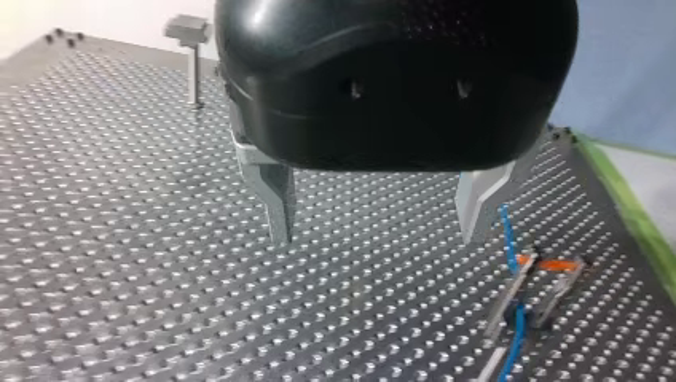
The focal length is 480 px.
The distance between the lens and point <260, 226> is 47 cm.
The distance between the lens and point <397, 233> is 49 cm.
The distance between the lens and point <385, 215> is 52 cm.
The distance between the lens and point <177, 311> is 37 cm.
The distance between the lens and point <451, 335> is 40 cm.
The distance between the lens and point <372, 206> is 52 cm.
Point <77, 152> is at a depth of 50 cm.
